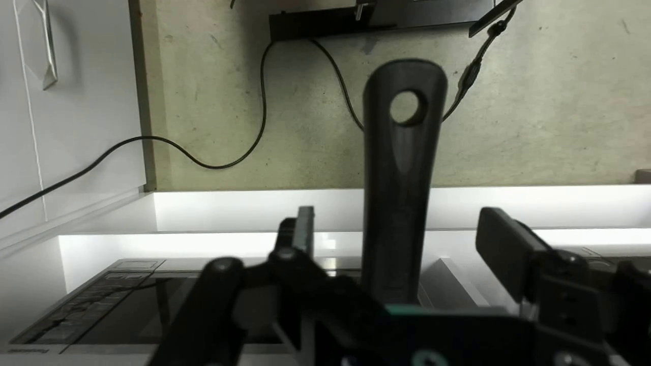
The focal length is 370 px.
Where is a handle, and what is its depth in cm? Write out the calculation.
Location: (398, 143)
Edge pixels: (365, 176), (430, 185)
Size in the image = √((430 − 365)² + (185 − 176)²) = 66 px
Real size ≈ 2.5 cm
Depth = focal length × real size ÷ size in the image = 370 × 2.5 ÷ 66 = 14.0 cm
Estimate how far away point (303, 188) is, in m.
1.11
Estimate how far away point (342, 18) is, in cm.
108.4
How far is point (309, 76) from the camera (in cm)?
115.4
